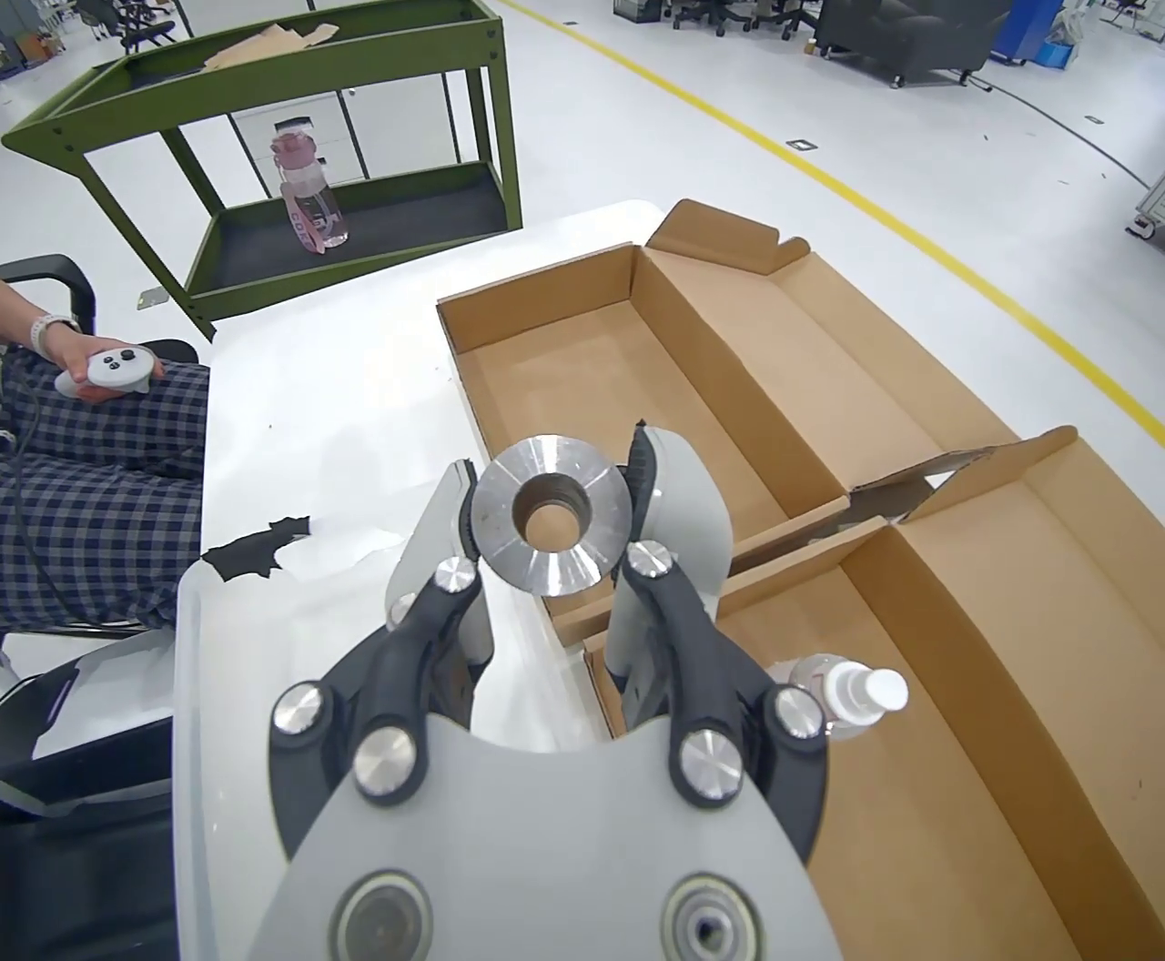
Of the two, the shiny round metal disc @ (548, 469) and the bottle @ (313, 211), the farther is the bottle.
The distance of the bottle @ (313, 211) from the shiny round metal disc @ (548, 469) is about 1.037 m.
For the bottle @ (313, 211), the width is 0.087 m.
